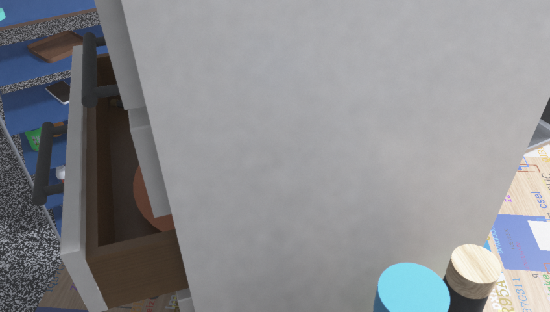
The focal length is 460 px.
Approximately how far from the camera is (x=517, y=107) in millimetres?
306

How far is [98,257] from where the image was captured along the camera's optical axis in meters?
0.30

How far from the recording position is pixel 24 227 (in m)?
1.82

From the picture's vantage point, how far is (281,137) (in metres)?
0.26

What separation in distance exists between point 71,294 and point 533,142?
0.70 metres

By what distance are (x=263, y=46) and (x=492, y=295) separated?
45.9 centimetres

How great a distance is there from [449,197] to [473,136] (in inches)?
2.27

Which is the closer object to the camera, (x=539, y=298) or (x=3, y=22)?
(x=539, y=298)

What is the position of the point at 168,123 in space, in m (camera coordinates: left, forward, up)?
(0.054, 0.233, 0.016)

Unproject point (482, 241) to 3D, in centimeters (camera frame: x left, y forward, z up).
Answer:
(-18.3, 40.6, -7.5)

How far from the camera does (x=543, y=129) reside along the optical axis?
0.75m

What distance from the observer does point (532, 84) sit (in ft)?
0.97

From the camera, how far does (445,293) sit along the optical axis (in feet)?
0.64

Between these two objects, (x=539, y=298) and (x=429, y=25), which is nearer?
(x=429, y=25)

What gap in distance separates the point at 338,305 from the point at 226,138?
0.22m

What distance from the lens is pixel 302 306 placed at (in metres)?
0.38

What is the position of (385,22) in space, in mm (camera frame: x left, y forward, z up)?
(-56, 234, 68)

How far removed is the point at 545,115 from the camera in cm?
74.9

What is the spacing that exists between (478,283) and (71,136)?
1.047 feet

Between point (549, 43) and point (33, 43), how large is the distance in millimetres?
1581

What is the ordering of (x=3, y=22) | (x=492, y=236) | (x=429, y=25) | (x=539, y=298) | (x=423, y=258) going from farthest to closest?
1. (x=3, y=22)
2. (x=492, y=236)
3. (x=539, y=298)
4. (x=423, y=258)
5. (x=429, y=25)

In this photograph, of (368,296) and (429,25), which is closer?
(429,25)

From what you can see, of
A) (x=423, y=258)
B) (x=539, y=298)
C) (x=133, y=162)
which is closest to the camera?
(x=423, y=258)
